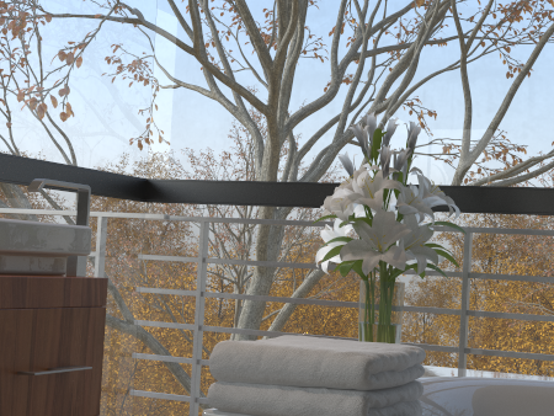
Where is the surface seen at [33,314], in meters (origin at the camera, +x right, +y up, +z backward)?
(-0.64, -0.28, -2.89)

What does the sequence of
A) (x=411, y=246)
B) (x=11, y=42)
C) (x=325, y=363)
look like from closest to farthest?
1. (x=325, y=363)
2. (x=411, y=246)
3. (x=11, y=42)

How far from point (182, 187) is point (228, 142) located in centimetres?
238

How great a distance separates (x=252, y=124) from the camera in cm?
1874

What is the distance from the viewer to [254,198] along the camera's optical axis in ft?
13.5

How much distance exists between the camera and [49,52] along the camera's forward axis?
5.99 metres

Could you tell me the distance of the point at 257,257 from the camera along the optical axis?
1743cm

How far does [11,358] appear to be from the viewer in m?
2.81

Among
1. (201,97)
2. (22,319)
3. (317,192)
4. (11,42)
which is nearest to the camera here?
(22,319)

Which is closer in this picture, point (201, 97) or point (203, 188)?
point (203, 188)

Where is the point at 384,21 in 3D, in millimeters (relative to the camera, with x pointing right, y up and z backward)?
(1923, 3327, -19500)

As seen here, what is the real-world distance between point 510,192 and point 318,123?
8.89 feet

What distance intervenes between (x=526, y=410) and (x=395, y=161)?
3.00ft

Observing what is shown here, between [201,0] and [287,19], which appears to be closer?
[287,19]

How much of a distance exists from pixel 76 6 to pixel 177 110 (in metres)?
1.02

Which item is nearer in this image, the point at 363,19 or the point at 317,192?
the point at 317,192

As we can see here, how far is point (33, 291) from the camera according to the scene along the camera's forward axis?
289cm

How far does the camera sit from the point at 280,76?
17111mm

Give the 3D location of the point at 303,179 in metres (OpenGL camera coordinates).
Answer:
(0.45, 0.49, -18.35)

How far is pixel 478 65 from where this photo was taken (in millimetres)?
5815

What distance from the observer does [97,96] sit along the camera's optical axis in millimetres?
6382

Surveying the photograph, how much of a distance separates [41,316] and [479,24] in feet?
45.2

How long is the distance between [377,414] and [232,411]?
0.89 ft
